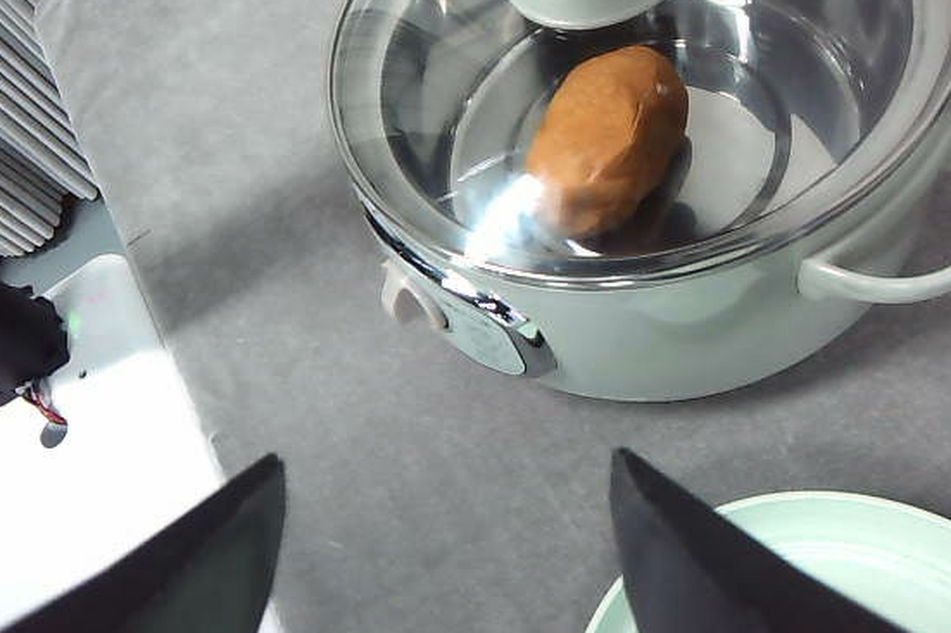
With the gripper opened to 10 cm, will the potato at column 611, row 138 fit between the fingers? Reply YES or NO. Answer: YES.
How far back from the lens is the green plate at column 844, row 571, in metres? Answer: Around 0.312 m.
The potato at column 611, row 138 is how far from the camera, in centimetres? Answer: Somewhere near 32.0 cm.
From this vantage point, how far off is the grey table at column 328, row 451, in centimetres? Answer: The grey table at column 328, row 451 sits about 41.3 cm away.
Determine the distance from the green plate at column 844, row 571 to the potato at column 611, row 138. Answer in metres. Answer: Around 0.196 m, point to point.
